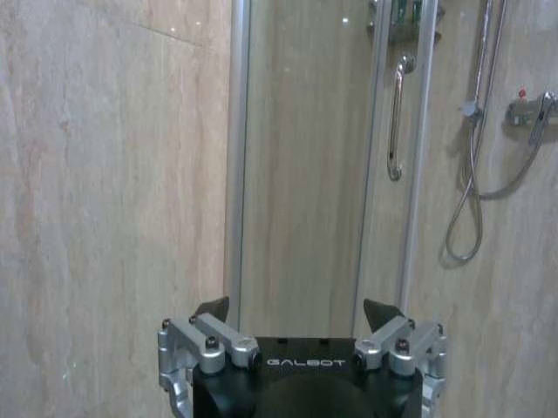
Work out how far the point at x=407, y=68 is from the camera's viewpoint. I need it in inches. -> Estimated at 18.6 inches.
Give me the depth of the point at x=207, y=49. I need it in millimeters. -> Roughly 676 millimeters.
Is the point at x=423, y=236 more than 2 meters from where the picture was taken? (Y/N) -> N
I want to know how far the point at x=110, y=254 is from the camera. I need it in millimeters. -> I'd say 583 millimeters.
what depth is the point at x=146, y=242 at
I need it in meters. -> Its depth is about 0.633 meters.
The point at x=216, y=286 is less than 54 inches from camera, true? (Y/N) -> Y
